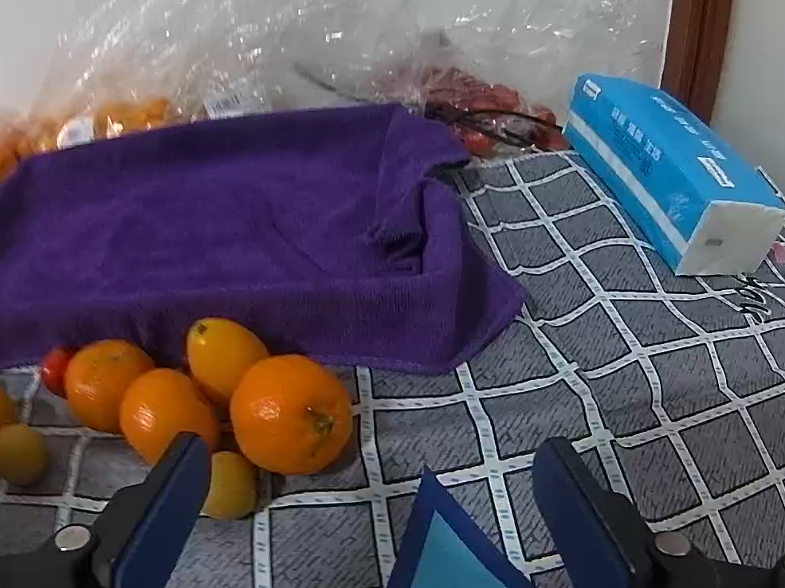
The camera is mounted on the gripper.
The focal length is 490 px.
[INFO] the big orange at pixel [292, 410] width across: 1.7 in
[INFO] the small yellow fruit at pixel [234, 483] distance from viewpoint: 6.2 in
[INFO] farther target (the big orange at pixel [292, 410], the blue tissue pack at pixel [712, 216]): The blue tissue pack
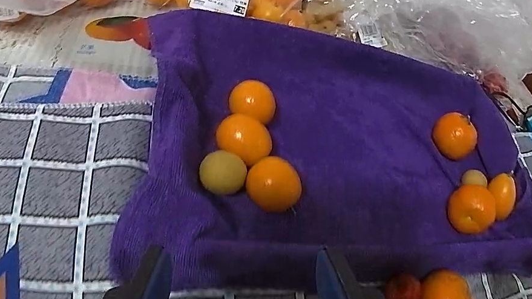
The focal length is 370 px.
[INFO] the yellow-green fruit at pixel [221, 170] width across: 1.1 in
[INFO] the yellow-green fruit at pixel [221, 170] distance from viewpoint: 8.4 in
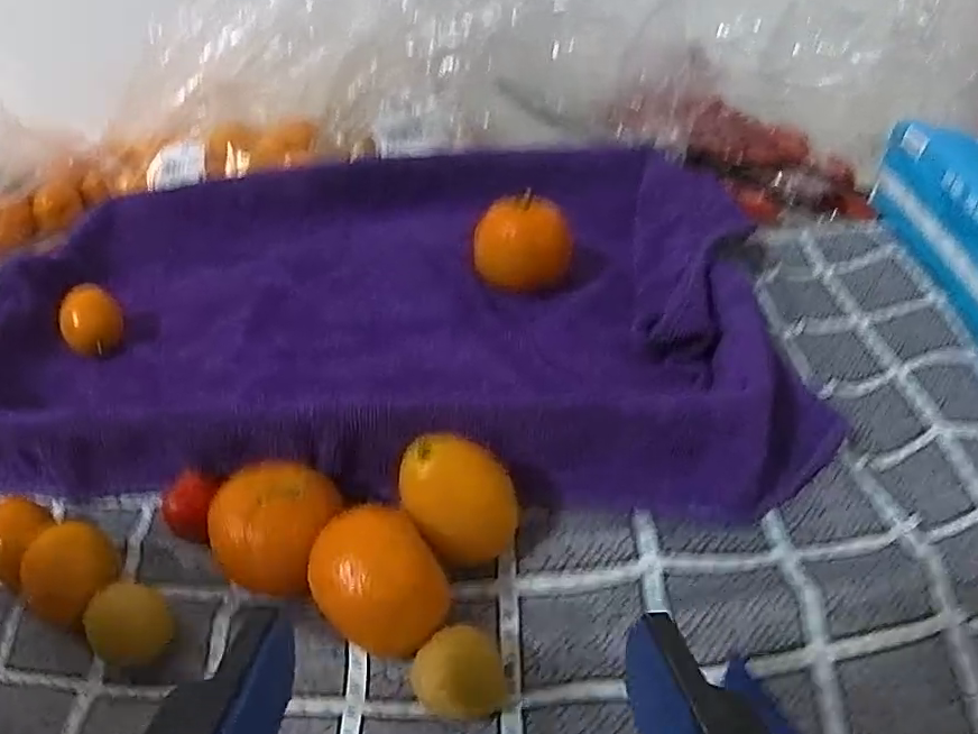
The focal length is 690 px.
[INFO] the small yellow-green fruit at pixel [455, 675] width across: 0.9 in
[INFO] the purple towel at pixel [319, 314] distance from viewpoint: 11.8 in
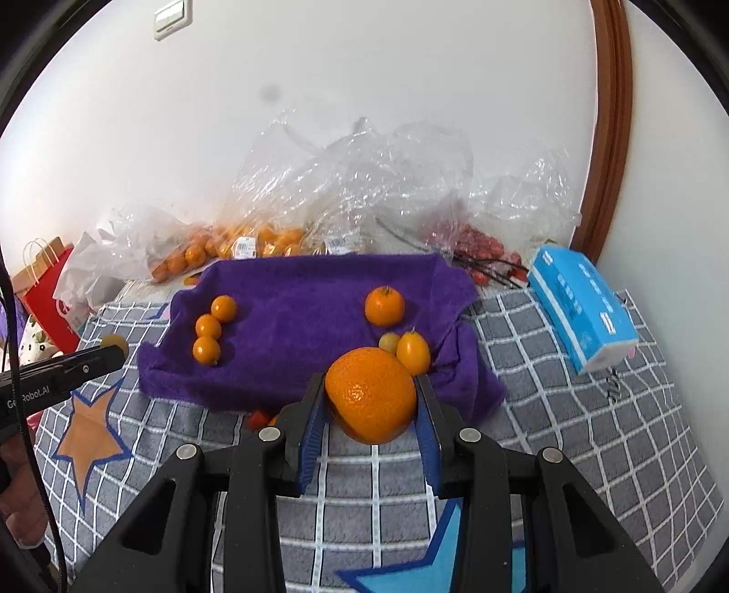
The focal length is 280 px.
[INFO] the orange at pixel [370, 390] width across: 1.3 in
[INFO] the orange at pixel [370, 390] distance from viewpoint: 3.9 in
